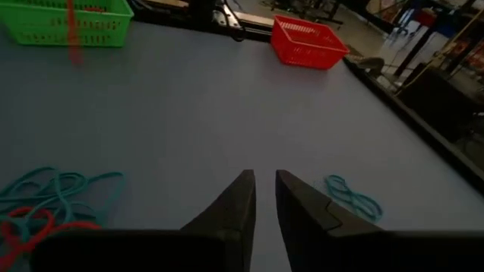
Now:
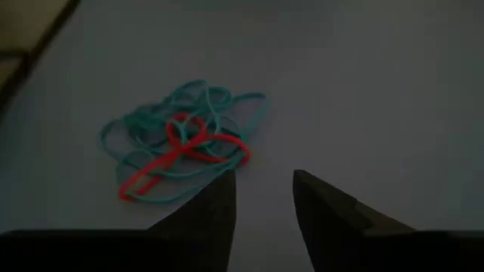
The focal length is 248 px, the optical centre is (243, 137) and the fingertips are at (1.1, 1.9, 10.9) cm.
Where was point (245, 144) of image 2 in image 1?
[99, 226]
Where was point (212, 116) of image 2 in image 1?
[62, 204]
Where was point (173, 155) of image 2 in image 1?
[11, 256]
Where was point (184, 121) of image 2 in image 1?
[26, 216]
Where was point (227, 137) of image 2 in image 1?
[79, 224]
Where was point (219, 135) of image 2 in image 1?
[70, 223]
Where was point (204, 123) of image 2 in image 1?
[51, 213]
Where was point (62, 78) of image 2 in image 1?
out of view
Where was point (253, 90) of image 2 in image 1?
[108, 170]
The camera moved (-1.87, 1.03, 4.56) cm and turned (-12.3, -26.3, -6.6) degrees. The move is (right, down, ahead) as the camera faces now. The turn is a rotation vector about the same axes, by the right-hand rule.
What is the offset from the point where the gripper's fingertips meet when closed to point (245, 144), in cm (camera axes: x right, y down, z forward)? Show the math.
In image 1: (99, 226)
Lens distortion: small
Corrected for the turn = (99, 226) rotated by (12.3, 26.3, 6.6) degrees = (225, 153)
Disparity in x = 225 - 245 = -20 px
Pixels from centre = 225 - 243 = -18 px
Depth = (focal length · move right - pixels from centre · move ahead) / disparity = (248 · (-1.87) - (-18) · 4.56) / (-20) = (-463.76 - (-82.08)) / (-20) = -381.68 / (-20) = 19.1 cm
Right of the camera = (x - centre x) · depth / focal length = (245 - 243) · 19.1 / 248 = 0.2 cm
Down from the camera = (y - centre y) · depth / focal length = (144 - 137) · 19.1 / 248 = 0.5 cm
Offset = (right, down, depth) - fingertips = (0.2, 0.5, 19.1) - (1.1, 1.9, 10.9) = (-0.9, -1.4, 8.2) cm
Between the fingers? no
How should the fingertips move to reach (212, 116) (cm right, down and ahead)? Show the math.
In image 1: (62, 204)
Lens distortion: small
Corrected for the turn = (62, 204) rotated by (12.3, 26.3, 6.6) degrees = (200, 131)
Disparity in y = 131 - 116 = 15 px
Pixels from centre = 131 - 137 = -6 px
Depth = (focal length · move down - pixels from centre · move ahead) / disparity = (248 · 1.03 - (-6) · 4.56) / 15 = (255.44 - (-27.36)) / 15 = 282.8 / 15 = 18.9 cm
Right of the camera = (x - centre x) · depth / focal length = (212 - 243) · 18.9 / 248 = -2.4 cm
Down from the camera = (y - centre y) · depth / focal length = (116 - 137) · 18.9 / 248 = -1.6 cm
Offset = (right, down, depth) - fingertips = (-2.4, -1.6, 18.9) - (1.1, 1.9, 10.9) = (-3.5, -3.5, 8.0) cm
Between the fingers? no
